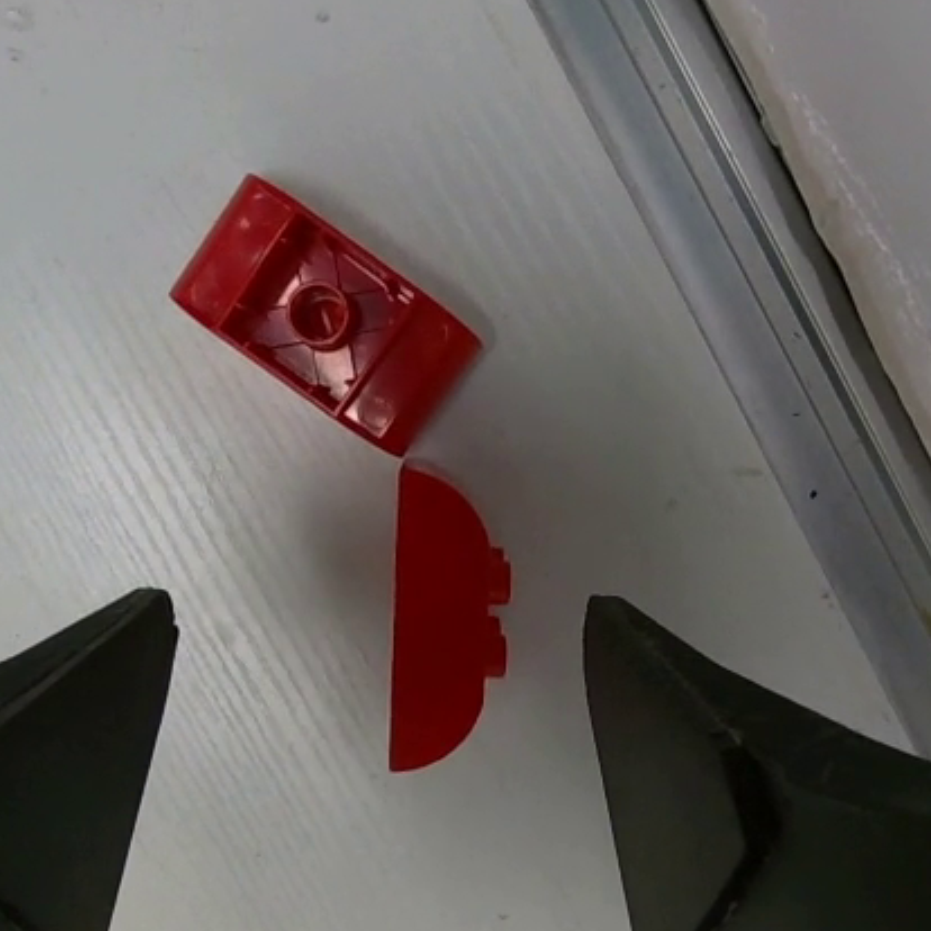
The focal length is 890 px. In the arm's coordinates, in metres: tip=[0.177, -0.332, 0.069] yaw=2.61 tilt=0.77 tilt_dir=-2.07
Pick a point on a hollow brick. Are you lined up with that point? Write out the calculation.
Hollow brick: pixel (327, 311)
Going straight down, the gripper lands at: (385, 582)
Error right in the picture ~ -0.012 m
Error up in the picture ~ 0.054 m
Picture right, in the arm's axes = (cos(yaw), sin(yaw)) = (cos(2.61), sin(2.61)) = (-0.862, 0.507)
Picture up, in the arm's axes = (-sin(yaw), cos(yaw)) = (-0.507, -0.862)
Move = error right * picture right + error up * picture up = -0.012 * (-0.862, 0.507) + 0.054 * (-0.507, -0.862) = (-0.017, -0.053) m
Target = tip + move = (0.177, -0.332) + (-0.017, -0.053) = (0.160, -0.385) m
Distance to move = sqrt((-0.017)**2 + (-0.053)**2) = 0.056 m
Lined up (within 0.02 m)? 0.056 >= 0.02, so no
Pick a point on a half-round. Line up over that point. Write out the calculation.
Half-round: pixel (444, 621)
Going straight down, the gripper lands at: (385, 582)
Error right in the picture ~ 0.012 m
Error up in the picture ~ -0.008 m
Picture right, in the arm's axes = (cos(yaw), sin(yaw)) = (cos(2.61), sin(2.61)) = (-0.862, 0.507)
Picture up, in the arm's axes = (-sin(yaw), cos(yaw)) = (-0.507, -0.862)
Move = error right * picture right + error up * picture up = 0.012 * (-0.862, 0.507) + (-0.008) * (-0.507, -0.862) = (-0.006, 0.013) m
Target = tip + move = (0.177, -0.332) + (-0.006, 0.013) = (0.171, -0.319) m
Distance to move = sqrt((-0.006)**2 + 0.013**2) = 0.014 m
Lined up before moving (within 0.02 m)? 0.014 < 0.02, so yes
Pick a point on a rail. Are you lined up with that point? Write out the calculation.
Rail: pixel (761, 351)
Going straight down, the gripper lands at: (385, 582)
Error right in the picture ~ 0.084 m
Error up in the picture ~ 0.048 m
Picture right, in the arm's axes = (cos(yaw), sin(yaw)) = (cos(2.61), sin(2.61)) = (-0.862, 0.507)
Picture up, in the arm's axes = (-sin(yaw), cos(yaw)) = (-0.507, -0.862)
Move = error right * picture right + error up * picture up = 0.084 * (-0.862, 0.507) + 0.048 * (-0.507, -0.862) = (-0.097, 0.001) m
Target = tip + move = (0.177, -0.332) + (-0.097, 0.001) = (0.080, -0.331) m
Distance to move = sqrt((-0.097)**2 + 0.001**2) = 0.097 m
Lined up (within 0.02 m)? 0.097 >= 0.02, so no
